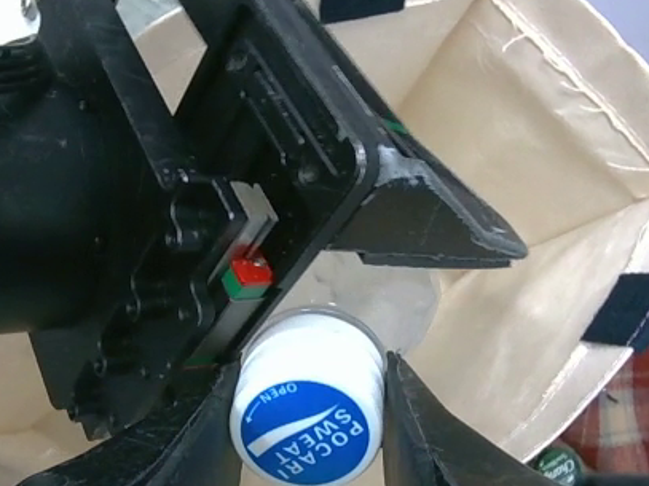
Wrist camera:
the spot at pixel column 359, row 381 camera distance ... 121 mm
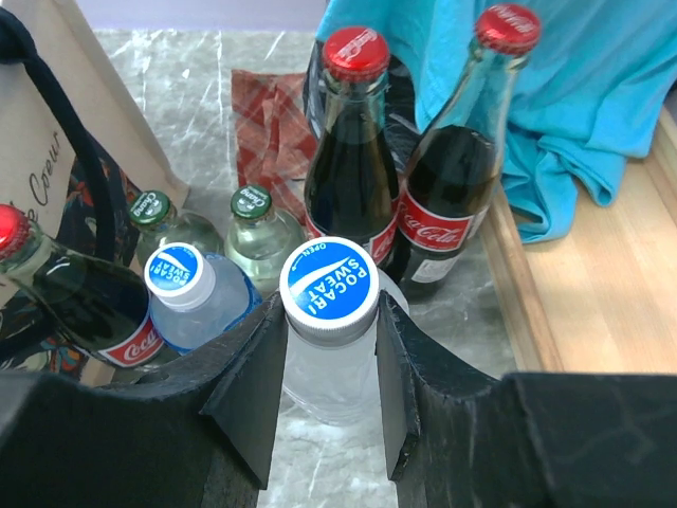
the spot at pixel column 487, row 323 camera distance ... 408 mm
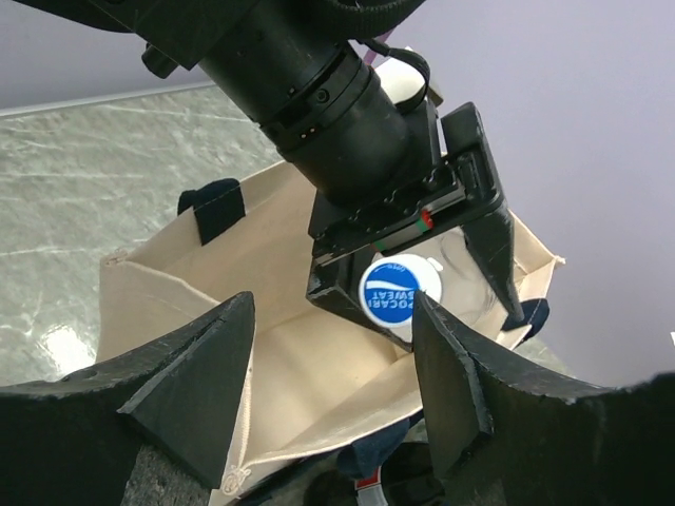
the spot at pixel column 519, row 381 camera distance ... 72 mm
